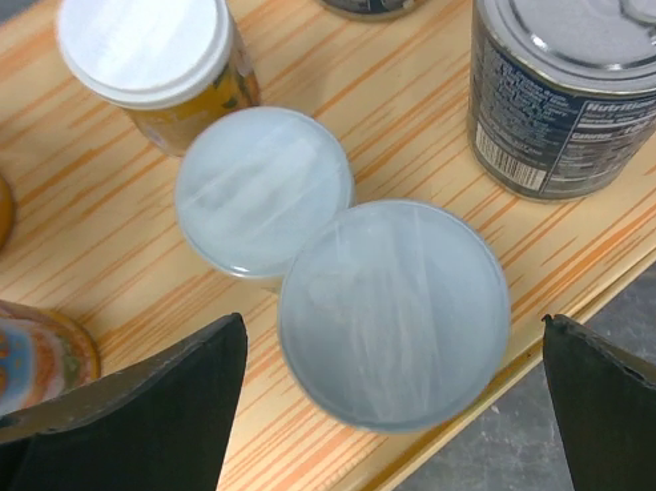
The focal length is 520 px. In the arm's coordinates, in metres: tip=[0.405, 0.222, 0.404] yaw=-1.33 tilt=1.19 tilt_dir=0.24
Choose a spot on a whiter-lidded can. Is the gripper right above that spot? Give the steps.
Whiter-lidded can: pixel (147, 28)
Spot straight below the gripper: (393, 341)
Offset right in the image ≈ -0.097 m
Offset up in the image ≈ 0.124 m
Image right, in the arm's axes = (cos(yaw), sin(yaw)) = (cos(-1.33), sin(-1.33)) = (0.238, -0.971)
Image up, in the arm's axes = (-sin(yaw), cos(yaw)) = (0.971, 0.238)
Move = offset right * image right + offset up * image up = -0.097 * (0.238, -0.971) + 0.124 * (0.971, 0.238) = (0.097, 0.124) m
Goal = tip + move = (0.405, 0.222) + (0.097, 0.124) = (0.502, 0.346) m
Distance to move = sqrt(0.097^2 + 0.124^2) = 0.157 m
Lined up (within 0.02 m)? 0.157 >= 0.02, so no
